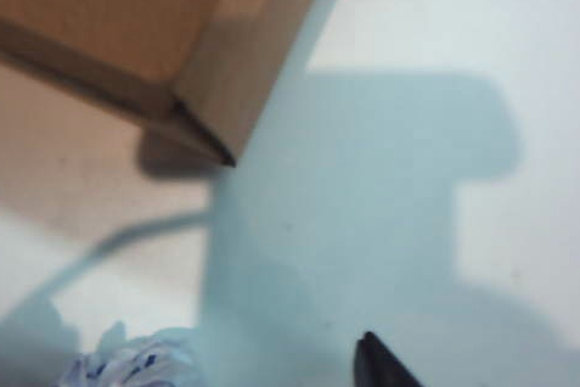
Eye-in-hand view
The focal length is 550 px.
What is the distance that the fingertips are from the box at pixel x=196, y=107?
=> About 5.2 cm.
